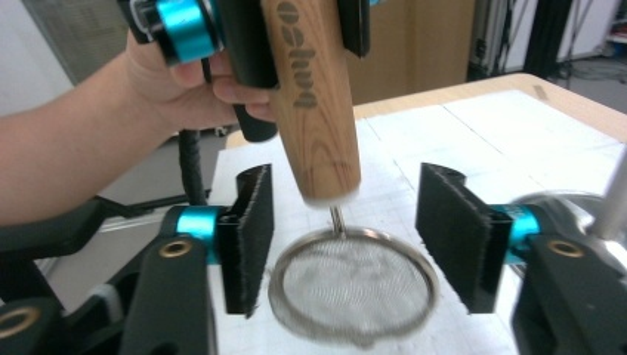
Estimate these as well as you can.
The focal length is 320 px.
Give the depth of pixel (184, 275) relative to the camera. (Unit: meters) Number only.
0.059
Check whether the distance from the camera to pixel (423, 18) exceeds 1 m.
yes
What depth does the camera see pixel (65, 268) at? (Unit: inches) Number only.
50.2
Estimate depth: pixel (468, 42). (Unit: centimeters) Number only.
192.2
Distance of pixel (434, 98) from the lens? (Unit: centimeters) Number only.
59.0
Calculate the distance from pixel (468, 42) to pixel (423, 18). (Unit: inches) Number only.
14.1
